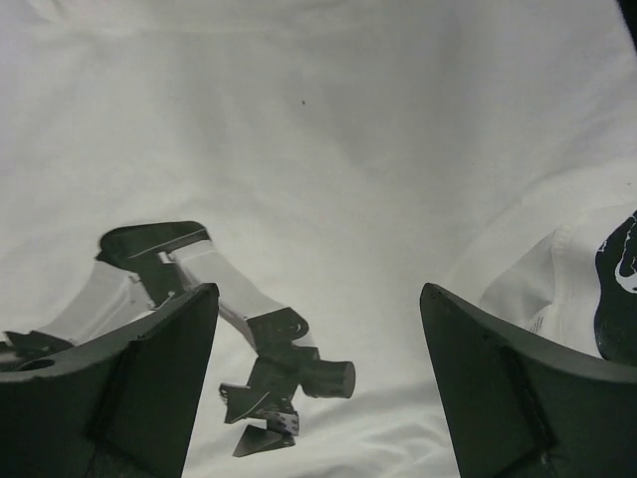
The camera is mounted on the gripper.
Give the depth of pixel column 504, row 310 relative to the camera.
0.245 m.
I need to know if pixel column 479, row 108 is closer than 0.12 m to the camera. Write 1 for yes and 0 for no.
0
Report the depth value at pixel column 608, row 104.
0.189 m.
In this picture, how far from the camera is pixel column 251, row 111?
0.207 m.
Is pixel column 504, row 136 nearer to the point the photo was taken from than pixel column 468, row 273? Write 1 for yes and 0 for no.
1
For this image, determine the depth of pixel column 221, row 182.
0.226 m.
